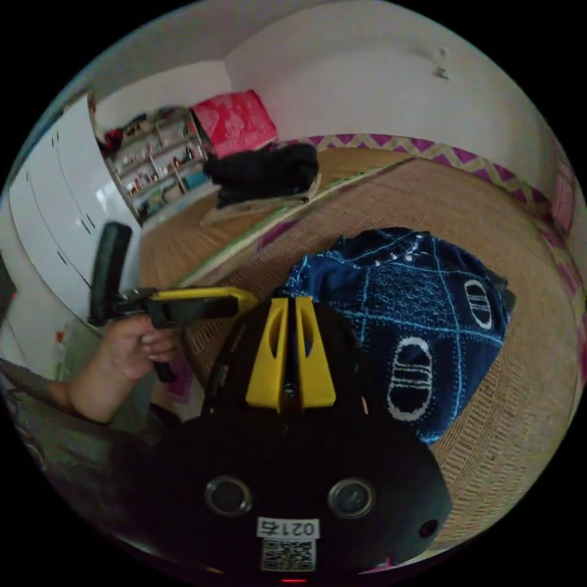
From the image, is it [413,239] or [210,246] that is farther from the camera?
[210,246]

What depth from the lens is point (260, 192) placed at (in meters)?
0.609

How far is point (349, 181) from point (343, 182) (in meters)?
0.035

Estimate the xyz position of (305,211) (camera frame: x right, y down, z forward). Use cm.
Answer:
(5.3, -31.1, 57.4)

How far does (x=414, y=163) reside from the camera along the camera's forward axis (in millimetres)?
933

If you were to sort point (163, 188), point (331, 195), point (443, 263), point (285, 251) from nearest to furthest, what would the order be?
point (443, 263) < point (285, 251) < point (331, 195) < point (163, 188)

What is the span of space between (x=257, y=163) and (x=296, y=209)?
0.238 metres

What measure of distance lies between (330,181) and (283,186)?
328 mm

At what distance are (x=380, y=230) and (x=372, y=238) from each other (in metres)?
0.043

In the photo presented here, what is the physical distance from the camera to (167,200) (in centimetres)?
209.7

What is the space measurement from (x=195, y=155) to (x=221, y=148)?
0.557m

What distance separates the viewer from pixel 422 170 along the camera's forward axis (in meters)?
0.789

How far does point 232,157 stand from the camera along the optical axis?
0.534m

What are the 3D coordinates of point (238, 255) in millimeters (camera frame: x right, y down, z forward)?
(-156, -124, 487)

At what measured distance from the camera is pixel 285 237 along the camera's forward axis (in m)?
0.492

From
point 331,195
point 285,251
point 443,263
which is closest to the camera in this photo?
point 443,263

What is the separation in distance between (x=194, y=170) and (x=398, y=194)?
3164mm

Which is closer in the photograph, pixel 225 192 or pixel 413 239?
pixel 413 239

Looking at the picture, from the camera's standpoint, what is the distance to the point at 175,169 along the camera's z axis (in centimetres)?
196.8

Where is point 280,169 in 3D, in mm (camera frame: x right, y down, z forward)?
(-38, -467, 527)

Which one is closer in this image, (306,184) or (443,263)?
(443,263)

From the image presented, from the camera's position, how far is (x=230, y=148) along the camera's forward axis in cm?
200.7

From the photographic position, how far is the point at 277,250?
1.510 ft
